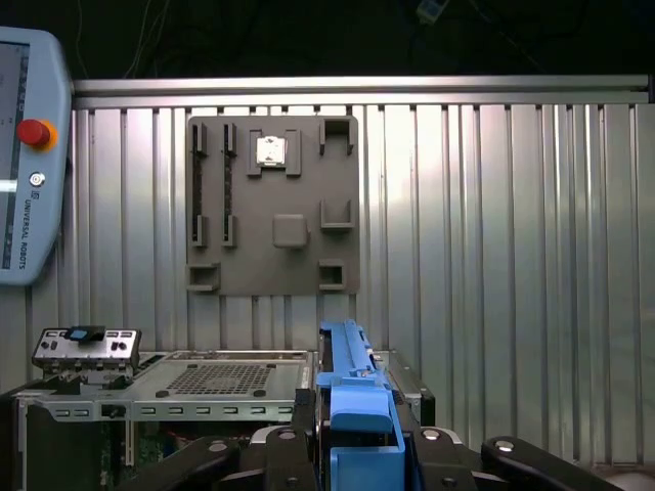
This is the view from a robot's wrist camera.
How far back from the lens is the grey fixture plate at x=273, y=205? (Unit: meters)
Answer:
The camera is 0.490 meters from the grey fixture plate at x=273, y=205.
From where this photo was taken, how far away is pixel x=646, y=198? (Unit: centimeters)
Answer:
Its depth is about 51.0 centimeters.
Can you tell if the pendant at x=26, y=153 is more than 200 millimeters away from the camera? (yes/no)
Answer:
yes
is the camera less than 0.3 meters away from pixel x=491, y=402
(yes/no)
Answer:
no
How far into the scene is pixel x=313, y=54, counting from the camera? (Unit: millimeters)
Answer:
Somewhere near 1342 millimeters.
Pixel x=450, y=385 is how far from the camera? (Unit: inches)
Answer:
Somewhere near 19.7 inches.
